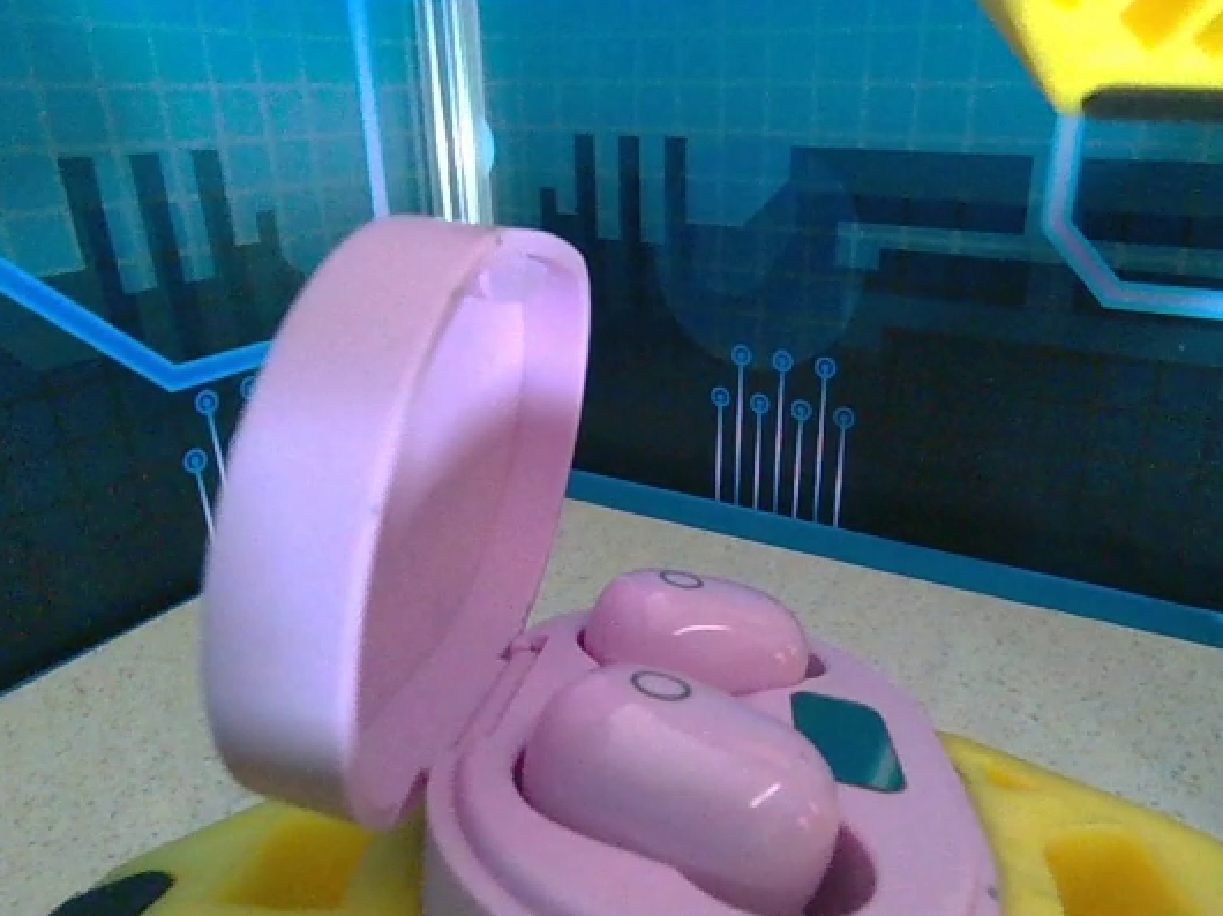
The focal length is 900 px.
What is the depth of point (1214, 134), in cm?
54.1
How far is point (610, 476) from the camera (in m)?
0.85
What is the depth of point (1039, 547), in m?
0.68
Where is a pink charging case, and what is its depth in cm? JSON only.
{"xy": [333, 647], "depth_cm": 4.2}
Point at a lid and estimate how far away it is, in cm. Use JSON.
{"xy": [342, 462], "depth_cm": 4.1}
